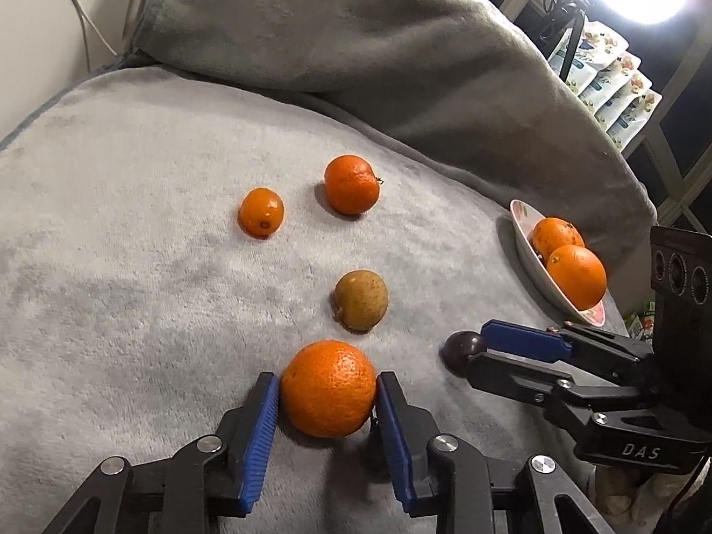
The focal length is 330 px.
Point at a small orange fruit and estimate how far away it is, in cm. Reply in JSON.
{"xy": [329, 381], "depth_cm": 10.7}
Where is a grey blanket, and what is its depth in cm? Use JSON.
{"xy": [90, 304], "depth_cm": 10.8}
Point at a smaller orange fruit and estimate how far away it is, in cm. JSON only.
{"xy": [260, 214], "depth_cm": 16.6}
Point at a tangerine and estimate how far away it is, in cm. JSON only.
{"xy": [550, 233], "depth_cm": 30.9}
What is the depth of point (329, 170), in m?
0.203
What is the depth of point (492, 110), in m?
0.293
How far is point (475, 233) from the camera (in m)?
0.293
